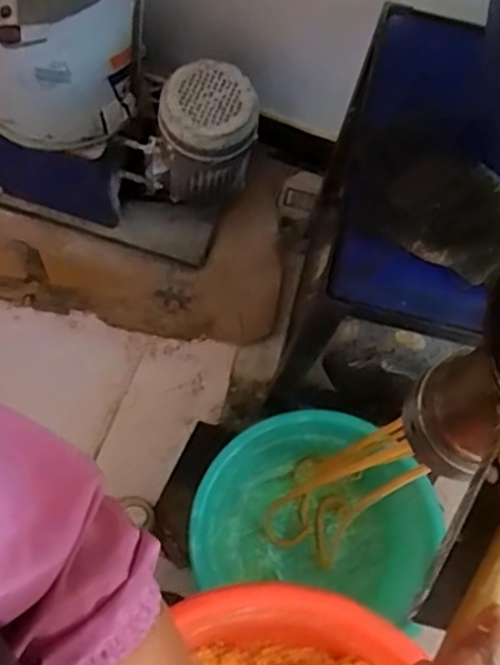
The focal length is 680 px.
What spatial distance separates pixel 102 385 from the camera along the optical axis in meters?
1.357

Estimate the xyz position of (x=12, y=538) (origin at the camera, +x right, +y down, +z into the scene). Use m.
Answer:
(-0.109, 0.095, 0.309)

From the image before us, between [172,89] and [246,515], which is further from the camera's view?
[246,515]

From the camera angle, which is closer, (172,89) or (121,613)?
(121,613)

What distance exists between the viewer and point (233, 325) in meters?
1.390

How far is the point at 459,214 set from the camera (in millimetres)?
737

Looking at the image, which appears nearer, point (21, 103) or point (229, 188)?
point (21, 103)

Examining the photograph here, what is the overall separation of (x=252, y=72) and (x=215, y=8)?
147mm

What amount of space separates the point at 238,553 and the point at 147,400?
34.3 centimetres

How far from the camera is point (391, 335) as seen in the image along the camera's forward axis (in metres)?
1.088

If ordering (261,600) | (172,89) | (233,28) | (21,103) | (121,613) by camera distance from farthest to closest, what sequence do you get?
(233,28) → (172,89) → (21,103) → (261,600) → (121,613)

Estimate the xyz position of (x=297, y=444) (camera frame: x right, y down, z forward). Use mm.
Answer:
(86, 206, 1249)

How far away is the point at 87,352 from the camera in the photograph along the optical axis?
4.521 feet

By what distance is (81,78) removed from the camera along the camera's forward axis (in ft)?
3.146

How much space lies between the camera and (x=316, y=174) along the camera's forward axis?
4.585 ft

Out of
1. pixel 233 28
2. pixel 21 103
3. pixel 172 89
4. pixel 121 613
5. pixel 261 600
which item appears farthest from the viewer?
pixel 233 28

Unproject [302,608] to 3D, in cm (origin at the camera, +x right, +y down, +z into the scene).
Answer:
(5.7, 30.2, 74.0)

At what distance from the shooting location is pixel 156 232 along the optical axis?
142.1 cm

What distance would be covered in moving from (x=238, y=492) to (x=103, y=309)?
46.3 centimetres

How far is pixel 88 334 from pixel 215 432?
329 millimetres

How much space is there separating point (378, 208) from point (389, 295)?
0.373 ft

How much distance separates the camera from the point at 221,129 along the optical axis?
1093 mm

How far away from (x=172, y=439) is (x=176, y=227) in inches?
17.39
